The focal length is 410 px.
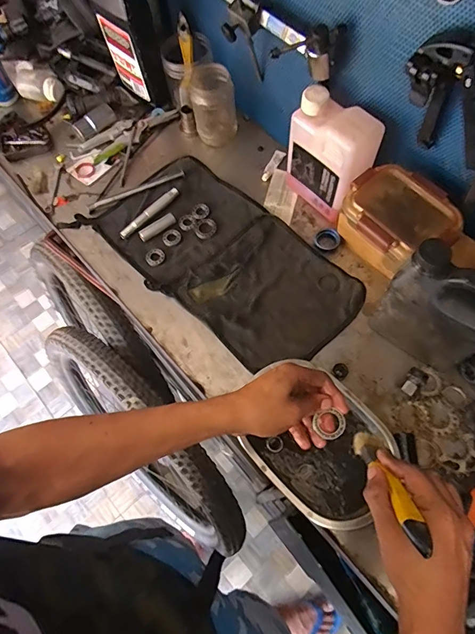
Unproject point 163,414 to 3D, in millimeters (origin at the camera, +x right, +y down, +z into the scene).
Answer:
(-76, 100, 420)

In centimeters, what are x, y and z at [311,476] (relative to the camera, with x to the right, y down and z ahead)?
(9.4, 20.4, 52.3)

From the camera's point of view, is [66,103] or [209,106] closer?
[209,106]

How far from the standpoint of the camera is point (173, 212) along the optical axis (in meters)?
0.696

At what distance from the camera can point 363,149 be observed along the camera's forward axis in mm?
537

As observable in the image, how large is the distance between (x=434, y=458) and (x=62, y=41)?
100.0 centimetres

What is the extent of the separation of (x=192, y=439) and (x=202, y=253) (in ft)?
1.123

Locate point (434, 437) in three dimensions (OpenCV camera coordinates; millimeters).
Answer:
(261, 160, 542)

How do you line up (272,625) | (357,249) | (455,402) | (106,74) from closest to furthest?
(455,402), (357,249), (272,625), (106,74)

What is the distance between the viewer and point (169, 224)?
27.13 inches

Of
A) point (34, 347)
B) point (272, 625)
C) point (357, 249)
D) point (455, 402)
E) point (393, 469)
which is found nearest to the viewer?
point (393, 469)

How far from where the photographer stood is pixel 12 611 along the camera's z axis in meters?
0.243

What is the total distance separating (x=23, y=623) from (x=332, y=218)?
0.611 m

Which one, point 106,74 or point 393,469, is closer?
point 393,469

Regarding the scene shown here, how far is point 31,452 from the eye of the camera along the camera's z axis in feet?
1.210

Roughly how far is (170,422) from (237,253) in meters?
0.332

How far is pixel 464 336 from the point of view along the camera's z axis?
0.468 metres

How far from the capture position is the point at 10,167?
29.55 inches

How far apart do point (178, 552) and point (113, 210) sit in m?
0.546

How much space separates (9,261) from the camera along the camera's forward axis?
1.617m

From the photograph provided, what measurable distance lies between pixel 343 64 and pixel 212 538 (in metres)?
0.995

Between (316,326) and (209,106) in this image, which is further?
(209,106)

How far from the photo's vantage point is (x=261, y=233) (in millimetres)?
672
